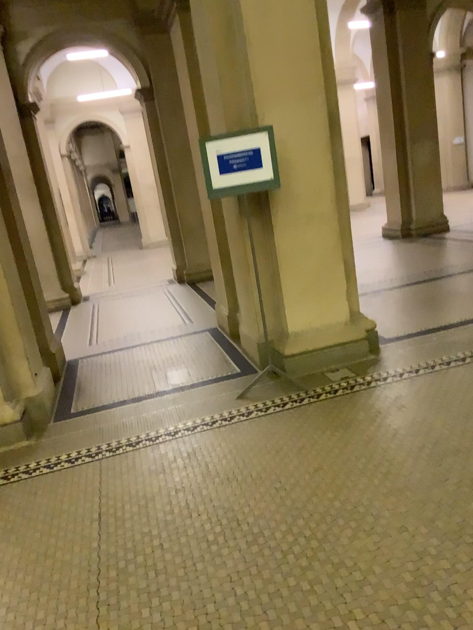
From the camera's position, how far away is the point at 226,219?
158 inches

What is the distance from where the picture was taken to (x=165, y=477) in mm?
2818

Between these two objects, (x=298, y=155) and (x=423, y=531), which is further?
(x=298, y=155)

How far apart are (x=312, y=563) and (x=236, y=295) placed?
8.89 feet

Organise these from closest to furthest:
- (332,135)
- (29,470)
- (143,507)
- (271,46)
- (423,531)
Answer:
(423,531)
(143,507)
(29,470)
(271,46)
(332,135)

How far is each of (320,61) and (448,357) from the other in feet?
7.71

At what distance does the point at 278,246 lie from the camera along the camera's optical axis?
12.7 ft

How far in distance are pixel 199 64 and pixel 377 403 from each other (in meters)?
2.83

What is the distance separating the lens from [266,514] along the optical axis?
93.0 inches

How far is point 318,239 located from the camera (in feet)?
12.9

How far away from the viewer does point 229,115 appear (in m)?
3.94

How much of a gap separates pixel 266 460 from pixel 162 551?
2.60ft

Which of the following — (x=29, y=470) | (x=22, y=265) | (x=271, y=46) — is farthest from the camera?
(x=22, y=265)

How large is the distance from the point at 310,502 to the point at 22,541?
53.8 inches

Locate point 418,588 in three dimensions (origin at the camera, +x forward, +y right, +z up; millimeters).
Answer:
(1826, 642, -981)

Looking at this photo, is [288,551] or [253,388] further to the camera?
[253,388]

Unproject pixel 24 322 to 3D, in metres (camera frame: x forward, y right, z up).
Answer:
(3.98, -1.61, -0.11)

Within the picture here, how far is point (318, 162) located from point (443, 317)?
1877mm

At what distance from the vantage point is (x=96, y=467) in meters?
3.05

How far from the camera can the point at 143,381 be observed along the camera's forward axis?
4297 mm

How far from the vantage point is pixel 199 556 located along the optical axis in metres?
2.17

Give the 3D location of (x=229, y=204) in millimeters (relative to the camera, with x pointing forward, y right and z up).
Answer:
(3871, -46, 771)
